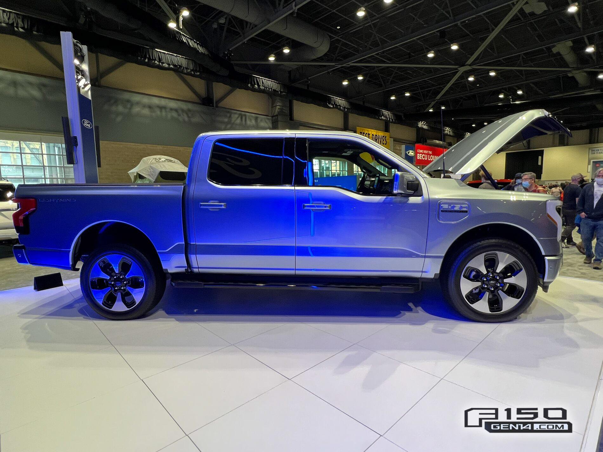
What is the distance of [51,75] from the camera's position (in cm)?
899

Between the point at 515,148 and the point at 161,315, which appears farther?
the point at 515,148

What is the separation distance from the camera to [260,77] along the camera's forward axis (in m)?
11.6

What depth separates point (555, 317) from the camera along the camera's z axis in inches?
122

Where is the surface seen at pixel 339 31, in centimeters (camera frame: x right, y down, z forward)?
(129, -655, 1058)

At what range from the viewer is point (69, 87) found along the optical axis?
4.09 m

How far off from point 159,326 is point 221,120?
11111 mm

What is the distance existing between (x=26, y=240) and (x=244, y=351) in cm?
239

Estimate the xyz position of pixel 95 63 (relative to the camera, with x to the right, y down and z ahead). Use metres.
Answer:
(-6.29, -4.96, 9.62)

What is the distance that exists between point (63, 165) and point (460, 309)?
11.3 meters

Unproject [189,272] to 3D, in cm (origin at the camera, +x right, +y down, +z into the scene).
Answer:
(-110, 46, 309)

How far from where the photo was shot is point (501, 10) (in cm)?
975

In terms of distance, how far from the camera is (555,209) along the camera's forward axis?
283 cm

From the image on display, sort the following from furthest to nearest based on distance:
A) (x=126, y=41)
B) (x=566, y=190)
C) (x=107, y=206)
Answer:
(x=126, y=41), (x=566, y=190), (x=107, y=206)

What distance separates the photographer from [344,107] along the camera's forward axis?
48.7ft

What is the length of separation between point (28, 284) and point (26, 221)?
1959 mm

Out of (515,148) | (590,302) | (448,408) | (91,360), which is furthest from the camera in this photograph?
(515,148)

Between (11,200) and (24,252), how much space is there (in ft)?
13.3

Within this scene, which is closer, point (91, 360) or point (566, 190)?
point (91, 360)

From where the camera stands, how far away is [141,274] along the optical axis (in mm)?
3031

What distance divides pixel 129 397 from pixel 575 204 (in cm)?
882

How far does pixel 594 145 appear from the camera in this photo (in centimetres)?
2245

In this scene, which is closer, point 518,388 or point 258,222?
point 518,388
